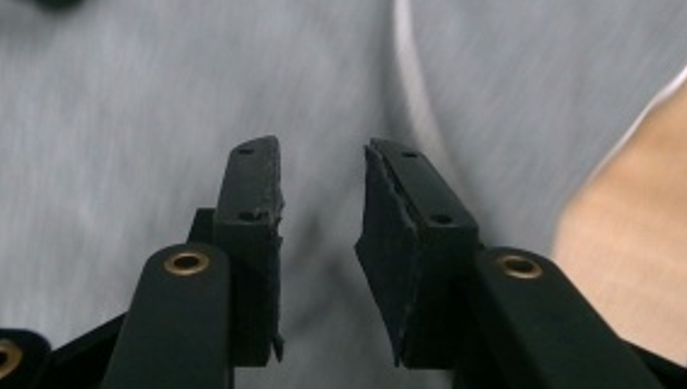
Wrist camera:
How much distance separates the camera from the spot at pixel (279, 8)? 16.0 cm
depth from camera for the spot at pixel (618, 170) 14.9 cm
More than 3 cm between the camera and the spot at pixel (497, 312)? yes
